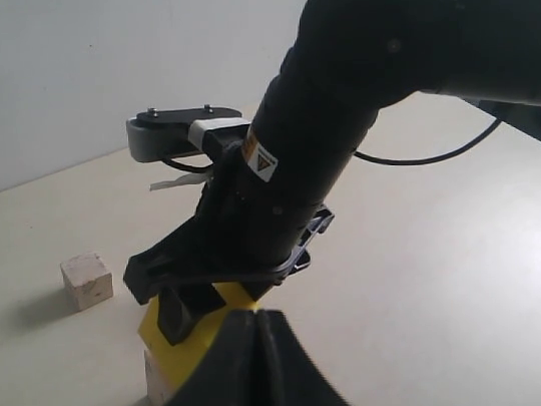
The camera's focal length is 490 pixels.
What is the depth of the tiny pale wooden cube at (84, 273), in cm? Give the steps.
Real span ≈ 5.5 cm
Edge pixels: (76, 256), (99, 302)
Span in the image = sqrt((99 - 76)^2 + (302 - 256)^2) = 51 px
Distance = focal length * real span / span in the image = 490 * 5.5 / 51 = 52.8 cm
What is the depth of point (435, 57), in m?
0.214
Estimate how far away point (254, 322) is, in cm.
10.8
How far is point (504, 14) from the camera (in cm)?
20.2
